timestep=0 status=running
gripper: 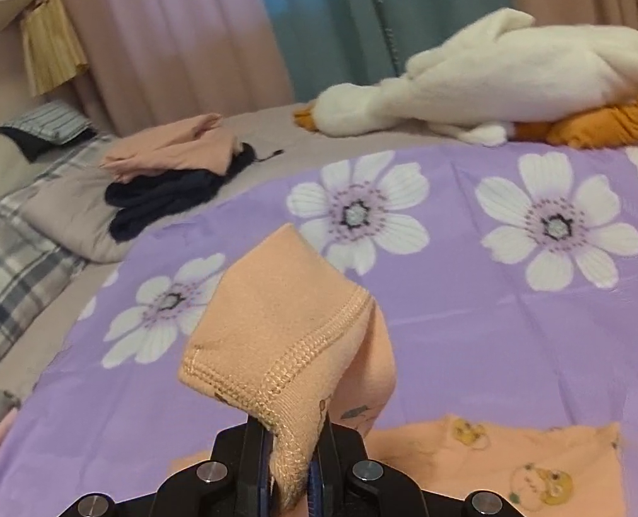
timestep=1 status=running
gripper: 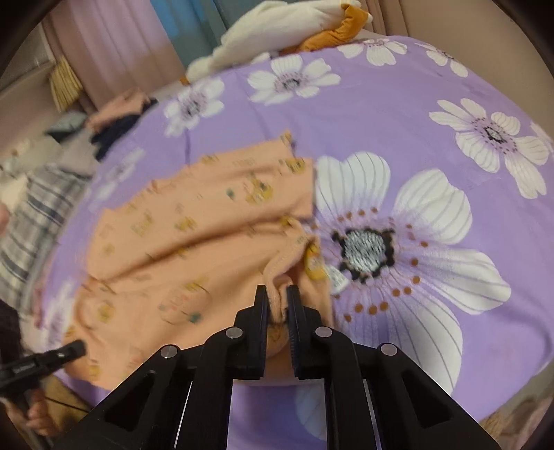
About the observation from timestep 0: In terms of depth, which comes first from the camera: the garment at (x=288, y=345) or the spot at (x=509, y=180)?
Of the two, the garment at (x=288, y=345) and the spot at (x=509, y=180), the one nearest the camera is the garment at (x=288, y=345).
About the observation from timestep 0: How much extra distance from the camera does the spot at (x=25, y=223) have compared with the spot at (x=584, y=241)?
Relative to the camera, the spot at (x=25, y=223) is deeper than the spot at (x=584, y=241) by 34.5 cm.
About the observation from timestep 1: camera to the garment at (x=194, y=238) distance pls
The garment at (x=194, y=238) sits 19.4 cm from the camera.
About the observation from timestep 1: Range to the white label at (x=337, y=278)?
From where the picture was taken, the white label at (x=337, y=278) is about 14.3 cm away.
